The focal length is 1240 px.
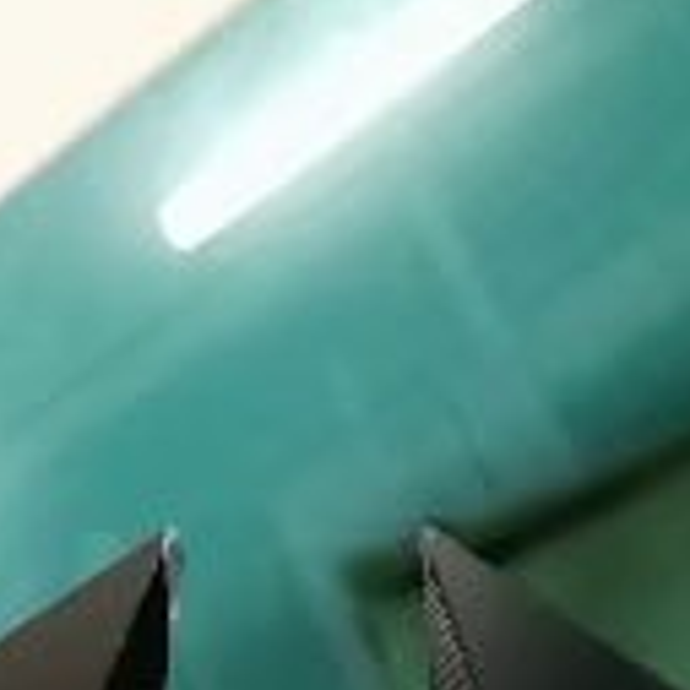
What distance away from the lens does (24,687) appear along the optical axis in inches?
4.54

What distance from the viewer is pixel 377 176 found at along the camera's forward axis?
0.490 meters

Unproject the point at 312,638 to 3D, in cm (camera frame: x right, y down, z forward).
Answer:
(-1.1, 9.9, 41.9)

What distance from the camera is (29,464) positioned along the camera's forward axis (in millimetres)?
529

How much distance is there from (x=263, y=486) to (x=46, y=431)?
12.6cm

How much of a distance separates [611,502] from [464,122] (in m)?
0.166

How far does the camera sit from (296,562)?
1.428 ft

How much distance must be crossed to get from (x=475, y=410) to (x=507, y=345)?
25 millimetres

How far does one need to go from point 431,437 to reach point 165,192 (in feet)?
0.641

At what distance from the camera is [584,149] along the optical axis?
0.444 meters

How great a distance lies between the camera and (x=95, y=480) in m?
0.504

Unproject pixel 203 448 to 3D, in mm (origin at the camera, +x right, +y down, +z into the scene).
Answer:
(-55, 40, 480)

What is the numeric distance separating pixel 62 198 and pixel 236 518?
215 millimetres

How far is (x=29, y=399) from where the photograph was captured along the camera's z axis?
547 mm

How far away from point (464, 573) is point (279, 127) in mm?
395

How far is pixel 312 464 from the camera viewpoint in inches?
17.69

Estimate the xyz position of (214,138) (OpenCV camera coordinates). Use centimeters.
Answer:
(-5.8, -9.2, 55.2)

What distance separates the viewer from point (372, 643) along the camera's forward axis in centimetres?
40.6
